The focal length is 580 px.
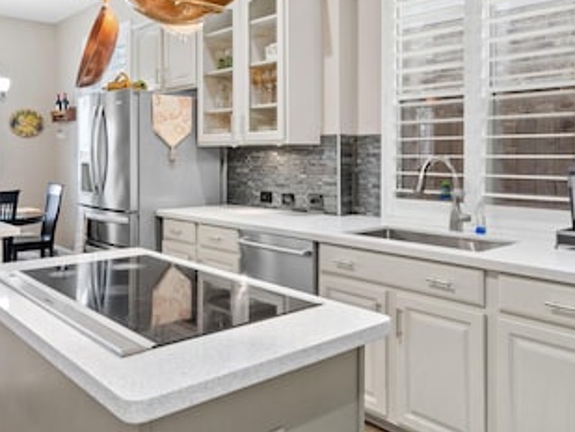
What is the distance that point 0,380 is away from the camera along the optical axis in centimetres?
164

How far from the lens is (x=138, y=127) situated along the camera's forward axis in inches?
149

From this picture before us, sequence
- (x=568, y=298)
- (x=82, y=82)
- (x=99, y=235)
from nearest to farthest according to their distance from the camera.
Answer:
(x=82, y=82) → (x=568, y=298) → (x=99, y=235)

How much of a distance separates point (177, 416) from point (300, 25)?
281 centimetres

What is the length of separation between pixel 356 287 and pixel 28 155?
5135 mm

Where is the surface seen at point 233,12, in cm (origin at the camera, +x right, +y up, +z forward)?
(-36, 133, 366)

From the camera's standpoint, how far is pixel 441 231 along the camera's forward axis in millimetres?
2929

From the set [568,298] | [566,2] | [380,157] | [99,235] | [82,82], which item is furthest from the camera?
[99,235]

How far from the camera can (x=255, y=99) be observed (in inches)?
146

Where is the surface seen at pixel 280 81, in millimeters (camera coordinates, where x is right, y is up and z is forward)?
(-49, 810, 3392)

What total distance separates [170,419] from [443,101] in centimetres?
248

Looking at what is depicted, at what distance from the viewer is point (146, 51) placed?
451 centimetres

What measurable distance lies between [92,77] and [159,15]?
0.39 metres

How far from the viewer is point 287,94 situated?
3395 millimetres

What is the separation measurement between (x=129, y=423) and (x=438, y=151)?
2.52 meters

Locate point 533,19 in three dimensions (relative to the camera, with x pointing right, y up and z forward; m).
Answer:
(1.14, 0.92, 2.67)

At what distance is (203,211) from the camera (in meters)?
3.84

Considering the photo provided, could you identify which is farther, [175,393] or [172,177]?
[172,177]

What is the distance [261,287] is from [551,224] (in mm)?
1664

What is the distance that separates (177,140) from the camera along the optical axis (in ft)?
13.0

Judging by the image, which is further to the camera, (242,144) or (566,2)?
(242,144)

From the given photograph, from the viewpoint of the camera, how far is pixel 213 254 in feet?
11.3

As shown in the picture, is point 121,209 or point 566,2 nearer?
point 566,2
